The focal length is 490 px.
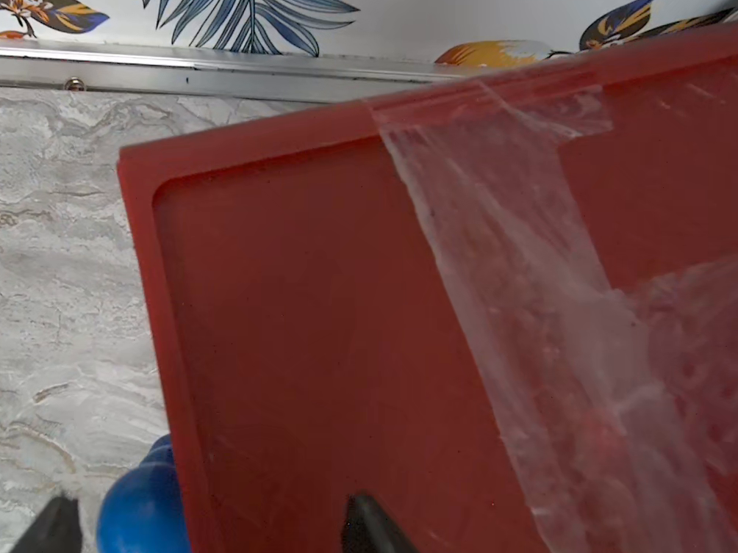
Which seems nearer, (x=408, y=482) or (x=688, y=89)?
(x=408, y=482)

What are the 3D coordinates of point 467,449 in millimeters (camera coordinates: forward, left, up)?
(133, -21, -38)

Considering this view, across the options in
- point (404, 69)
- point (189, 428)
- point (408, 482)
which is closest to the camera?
point (189, 428)

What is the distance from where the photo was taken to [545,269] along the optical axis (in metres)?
0.148

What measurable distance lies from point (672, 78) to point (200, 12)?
308 mm

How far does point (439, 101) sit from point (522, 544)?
0.337 ft

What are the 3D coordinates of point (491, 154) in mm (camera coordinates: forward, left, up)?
(147, -30, 31)

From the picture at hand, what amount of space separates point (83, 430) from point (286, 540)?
24.0 cm

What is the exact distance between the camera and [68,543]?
7.1 cm

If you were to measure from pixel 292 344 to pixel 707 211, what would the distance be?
0.119 meters

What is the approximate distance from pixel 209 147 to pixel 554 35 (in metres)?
0.408

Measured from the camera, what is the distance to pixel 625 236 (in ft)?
0.516

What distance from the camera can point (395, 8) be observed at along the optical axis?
0.388 m

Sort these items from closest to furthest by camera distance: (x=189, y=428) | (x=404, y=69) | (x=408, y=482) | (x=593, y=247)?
(x=189, y=428) < (x=408, y=482) < (x=593, y=247) < (x=404, y=69)

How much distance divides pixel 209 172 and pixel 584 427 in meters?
0.109

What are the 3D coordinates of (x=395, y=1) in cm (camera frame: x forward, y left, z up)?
(38.0, -1.7, 19.2)

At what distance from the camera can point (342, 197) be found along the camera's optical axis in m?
0.131

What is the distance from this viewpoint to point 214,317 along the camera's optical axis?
11.5 cm

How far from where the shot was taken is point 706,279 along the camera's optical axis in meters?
0.163

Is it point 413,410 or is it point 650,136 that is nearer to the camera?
point 413,410

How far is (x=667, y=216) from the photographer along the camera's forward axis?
0.162 meters

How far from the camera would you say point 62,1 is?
12.34 inches

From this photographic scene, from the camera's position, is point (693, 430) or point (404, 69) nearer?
point (693, 430)
